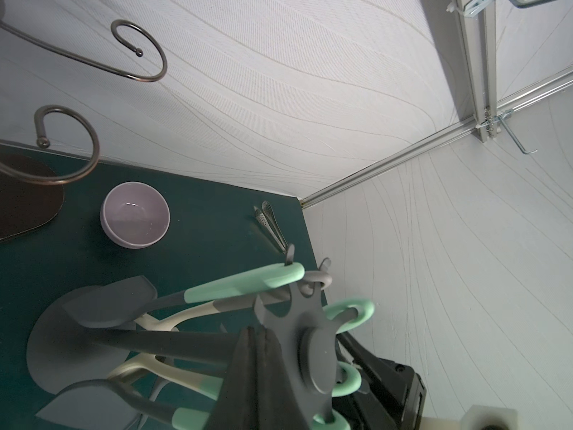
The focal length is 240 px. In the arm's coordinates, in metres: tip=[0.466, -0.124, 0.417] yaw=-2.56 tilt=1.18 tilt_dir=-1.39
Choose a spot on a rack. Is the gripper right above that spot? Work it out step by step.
Rack: at (312, 346)
Where the gripper would land: (68, 360)
Error right in the image ~ 0.032 m
Error up in the image ~ 0.001 m
Image right, in the arm's axes = (cos(yaw), sin(yaw)) = (cos(-2.56), sin(-2.56)) = (-0.836, -0.549)
Image up, in the arm's axes = (-sin(yaw), cos(yaw)) = (0.549, -0.836)
Move = error right * image right + error up * image up = 0.032 * (-0.836, -0.549) + 0.001 * (0.549, -0.836) = (-0.026, -0.018) m
Goal = tip + move = (0.466, -0.124) + (-0.026, -0.018) = (0.440, -0.142) m
Length of the move = sqrt((-0.026)**2 + (-0.018)**2) = 0.032 m
Lined up (within 0.02 m)? 0.032 >= 0.02, so no
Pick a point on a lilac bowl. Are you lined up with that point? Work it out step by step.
Lilac bowl: at (125, 238)
Where the gripper would land: (68, 360)
Error right in the image ~ 0.025 m
Error up in the image ~ 0.178 m
Image right, in the arm's axes = (cos(yaw), sin(yaw)) = (cos(-2.56), sin(-2.56)) = (-0.836, -0.549)
Image up, in the arm's axes = (-sin(yaw), cos(yaw)) = (0.549, -0.836)
Move = error right * image right + error up * image up = 0.025 * (-0.836, -0.549) + 0.178 * (0.549, -0.836) = (0.077, -0.163) m
Goal = tip + move = (0.466, -0.124) + (0.077, -0.163) = (0.543, -0.287) m
Length of the move = sqrt(0.077**2 + (-0.163)**2) = 0.180 m
Lined up (within 0.02 m)? 0.180 >= 0.02, so no
